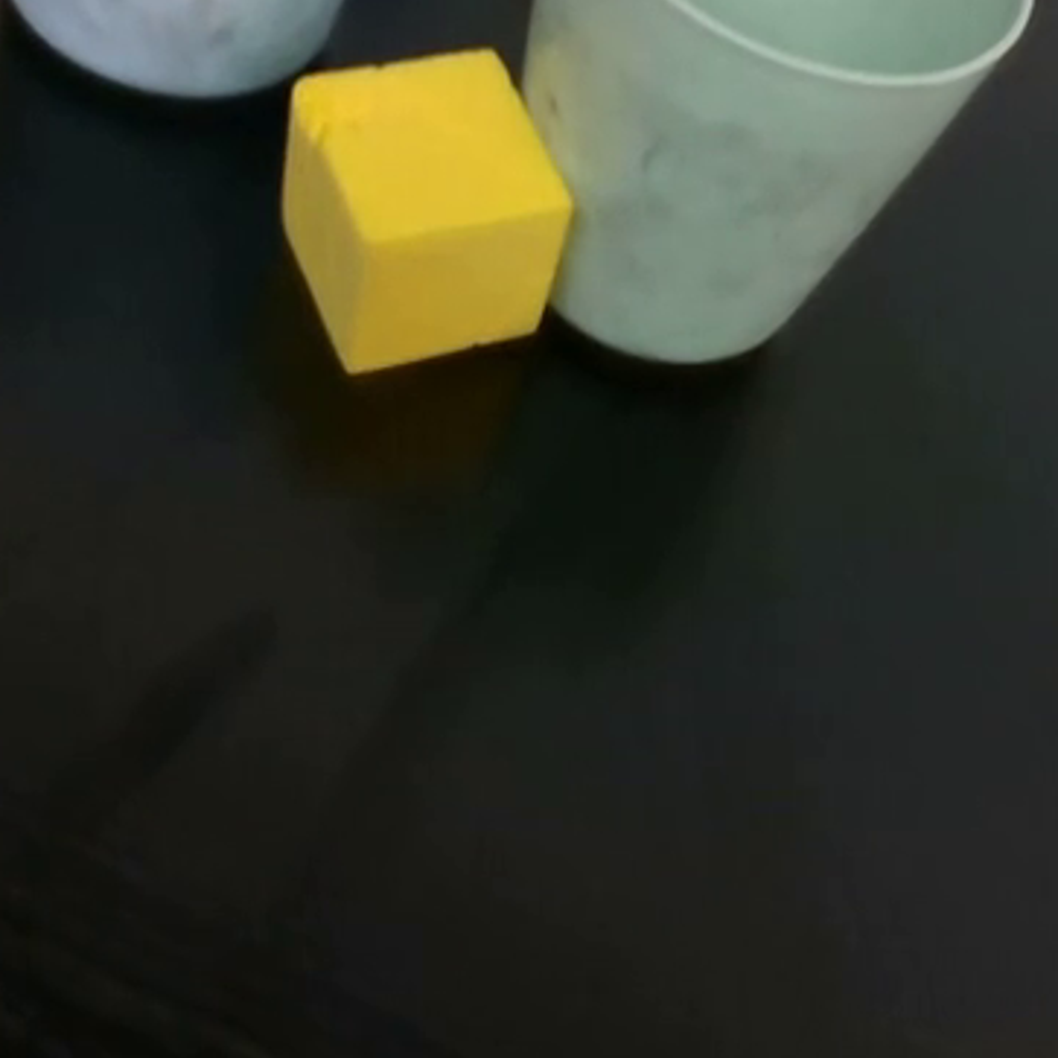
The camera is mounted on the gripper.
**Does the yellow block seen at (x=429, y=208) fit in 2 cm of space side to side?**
No

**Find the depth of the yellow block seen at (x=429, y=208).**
29.1 cm

